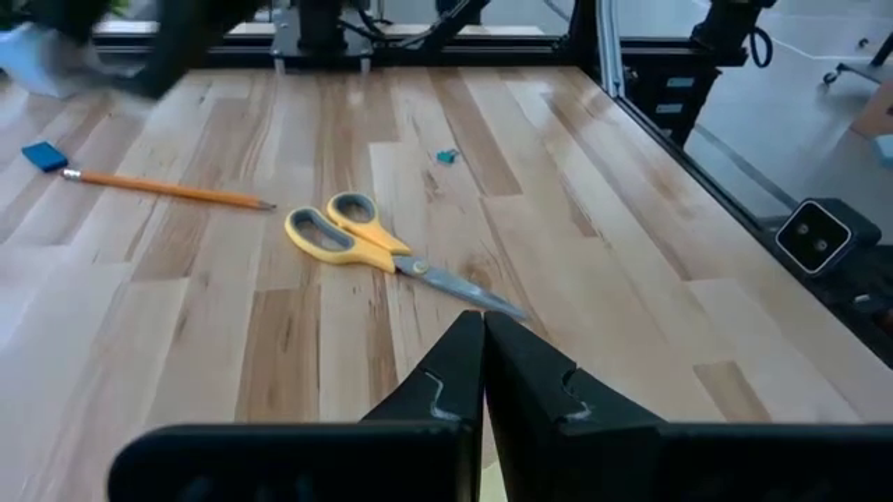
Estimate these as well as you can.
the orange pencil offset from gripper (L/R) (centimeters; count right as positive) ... -29.4
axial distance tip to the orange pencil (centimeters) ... 27.3
